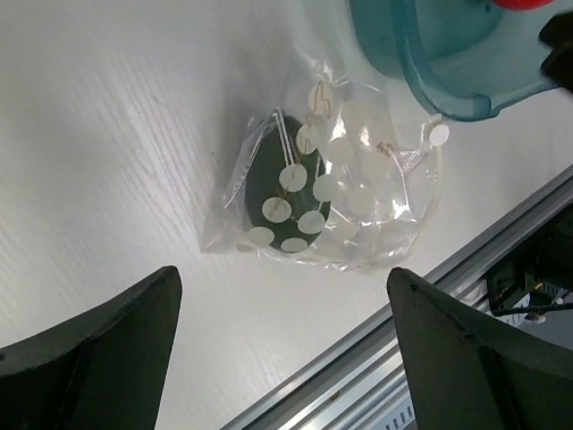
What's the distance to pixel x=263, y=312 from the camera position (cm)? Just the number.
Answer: 36.4
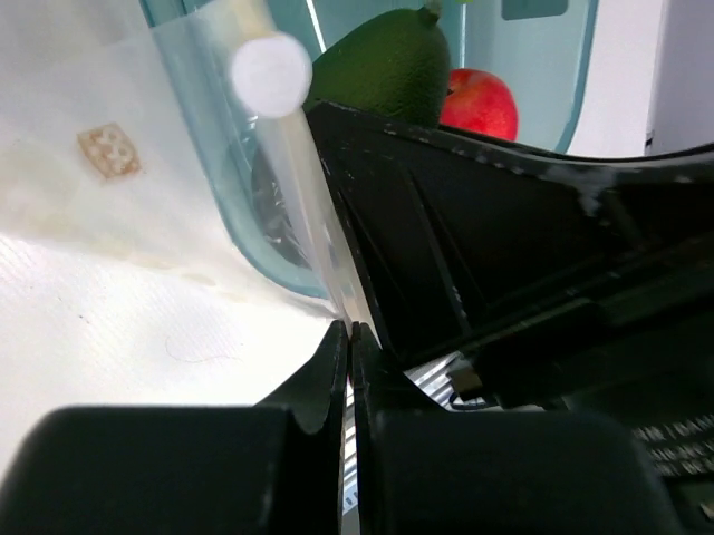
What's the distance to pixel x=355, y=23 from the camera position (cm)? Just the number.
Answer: 27.5
